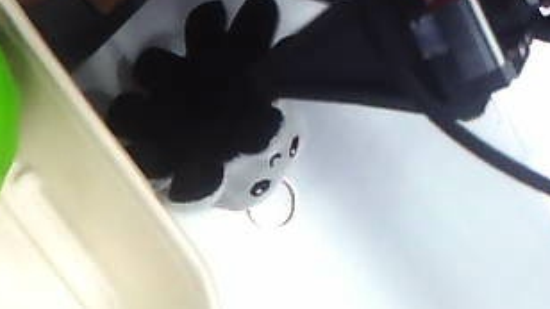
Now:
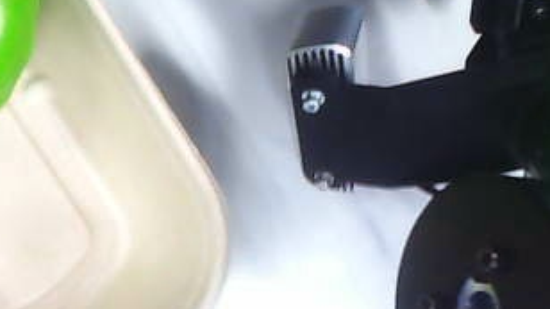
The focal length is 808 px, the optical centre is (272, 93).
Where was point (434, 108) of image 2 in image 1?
moved
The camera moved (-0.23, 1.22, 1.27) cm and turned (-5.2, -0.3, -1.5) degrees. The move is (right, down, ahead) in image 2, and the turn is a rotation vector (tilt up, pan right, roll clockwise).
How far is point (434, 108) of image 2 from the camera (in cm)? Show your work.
In image 1: it moved, so can't triangulate
Depth ~ 25.3 cm
